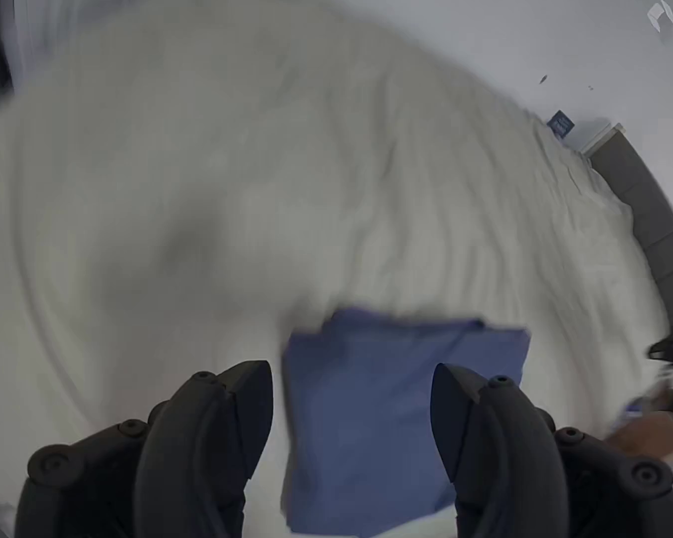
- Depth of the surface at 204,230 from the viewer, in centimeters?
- 22.0 cm
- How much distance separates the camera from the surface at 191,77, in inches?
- 10.8 in
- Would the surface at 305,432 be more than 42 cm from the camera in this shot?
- no
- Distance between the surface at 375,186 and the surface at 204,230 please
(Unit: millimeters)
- 188 mm
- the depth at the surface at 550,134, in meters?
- 0.872 m
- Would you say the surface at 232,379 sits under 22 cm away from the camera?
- yes
